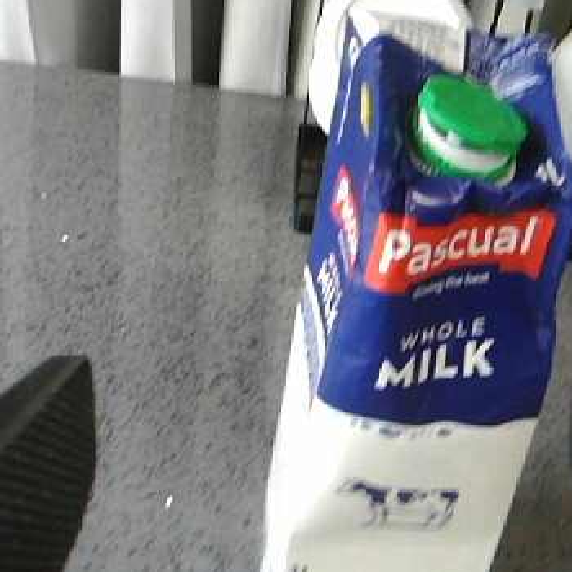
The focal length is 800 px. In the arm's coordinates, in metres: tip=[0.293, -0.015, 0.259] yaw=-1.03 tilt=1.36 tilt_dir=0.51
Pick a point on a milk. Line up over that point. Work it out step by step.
Milk: at (427, 329)
Going straight down, the gripper lands: below the picture
Gap right in the picture ≈ 0.031 m
Gap up in the picture ≈ 0.084 m
Picture right, in the arm's axes = (cos(yaw), sin(yaw)) = (cos(-1.03), sin(-1.03)) = (0.515, -0.857)
Picture up, in the arm's axes = (-sin(yaw), cos(yaw)) = (0.857, 0.515)
Move = gap right · picture right + gap up · picture up = 0.031 · (0.515, -0.857) + 0.084 · (0.857, 0.515) = (0.088, 0.017) m
Goal = tip + move = (0.293, -0.015) + (0.088, 0.017) = (0.381, 0.002) m
Length of the move = √(0.088² + 0.017²) = 0.090 m
Lined up before moving (within 0.02 m)? 0.090 ≥ 0.02, so no
